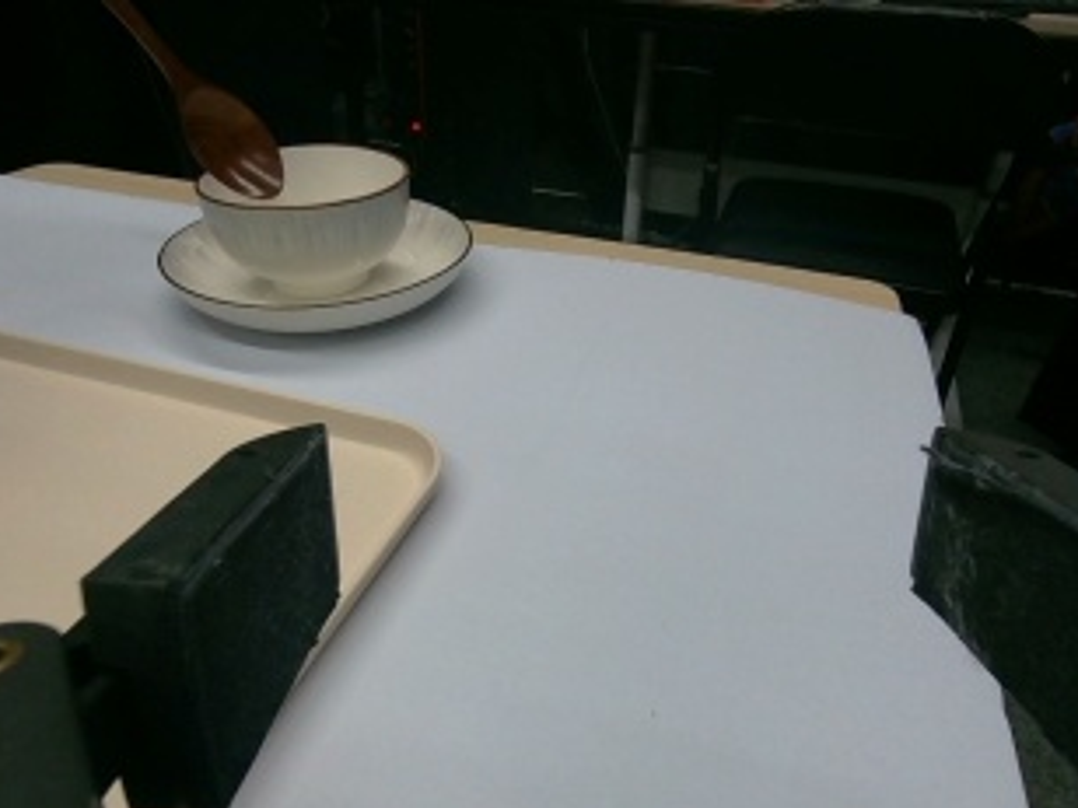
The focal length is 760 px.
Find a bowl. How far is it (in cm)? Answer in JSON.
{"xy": [309, 236], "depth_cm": 39.5}
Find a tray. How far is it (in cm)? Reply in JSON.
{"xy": [15, 445], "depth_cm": 32.8}
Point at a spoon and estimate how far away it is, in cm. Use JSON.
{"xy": [232, 141], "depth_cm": 40.8}
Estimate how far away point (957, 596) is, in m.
0.092
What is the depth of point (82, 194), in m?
0.601
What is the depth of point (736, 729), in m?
0.229
